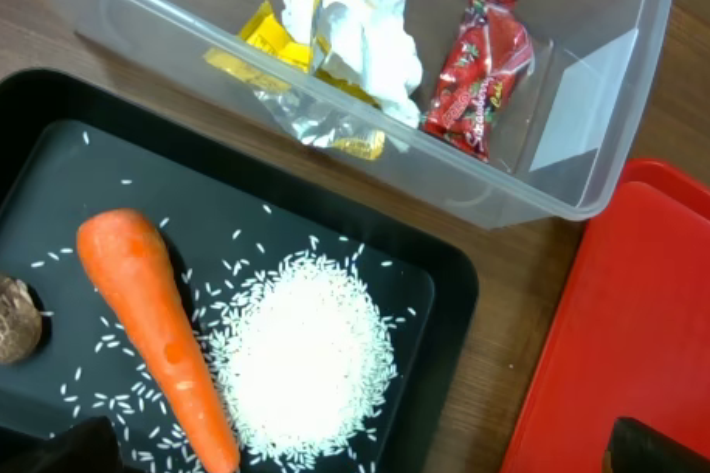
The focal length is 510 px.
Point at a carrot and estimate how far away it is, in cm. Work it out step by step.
Pixel: (120, 241)
Endpoints: (99, 215), (234, 436)
Apparent size = sqrt((234 - 99)^2 + (436 - 215)^2) = 259 px
Physical size: about 13.3 cm
Distance = focal length * physical size / apparent size = 510 * 13.3 / 259 = 26.2 cm
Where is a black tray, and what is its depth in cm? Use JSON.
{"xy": [67, 155], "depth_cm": 27.7}
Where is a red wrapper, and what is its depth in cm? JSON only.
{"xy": [492, 55], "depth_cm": 32.0}
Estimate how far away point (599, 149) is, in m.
0.268
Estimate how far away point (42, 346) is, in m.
0.264
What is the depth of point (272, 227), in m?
0.301
